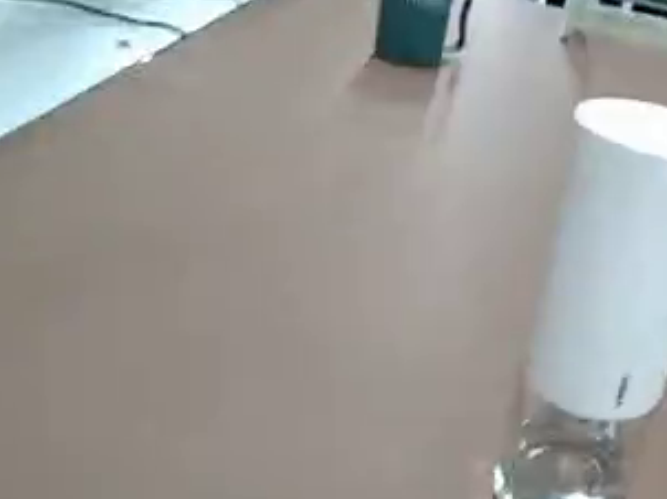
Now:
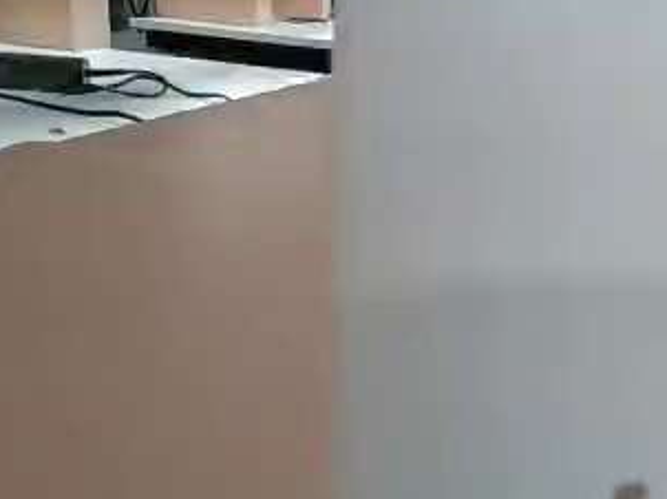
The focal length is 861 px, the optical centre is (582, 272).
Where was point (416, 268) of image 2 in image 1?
[565, 318]
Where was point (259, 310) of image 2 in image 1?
[362, 239]
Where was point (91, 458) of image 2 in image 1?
[321, 336]
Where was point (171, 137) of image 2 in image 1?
[216, 53]
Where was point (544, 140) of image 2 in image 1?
[605, 292]
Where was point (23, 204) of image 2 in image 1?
[161, 138]
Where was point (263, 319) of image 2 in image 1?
[368, 246]
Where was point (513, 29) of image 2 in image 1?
[601, 267]
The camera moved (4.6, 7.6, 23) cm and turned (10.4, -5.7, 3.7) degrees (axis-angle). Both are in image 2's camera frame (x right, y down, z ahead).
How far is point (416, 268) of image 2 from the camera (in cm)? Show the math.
Same point in image 1: (565, 318)
Lens distortion: small
Without the rotation = (565, 318) rotated by (-10.4, 5.7, -3.7) degrees = (660, 477)
Disparity in x = 660 - 416 = 244 px
Pixels from centre = 660 - 582 = 78 px
Depth = (focal length * move right - pixels from centre * move ahead) / disparity = (861 * 4.6 - 78 * 23) / 244 = (3960.6 - 1794) / 244 = 2166.6 / 244 = 8.9 cm
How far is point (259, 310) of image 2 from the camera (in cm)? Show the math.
Same point in image 1: (362, 239)
Lens distortion: small
Without the rotation = (362, 239) rotated by (-10.4, 5.7, -3.7) degrees = (453, 407)
Disparity in x = 453 - 259 = 194 px
Pixels from centre = 453 - 582 = -129 px
Depth = (focal length * move right - pixels from centre * move ahead) / disparity = (861 * 4.6 - (-129) * 23) / 194 = (3960.6 - (-2967)) / 194 = 6927.6 / 194 = 35.7 cm
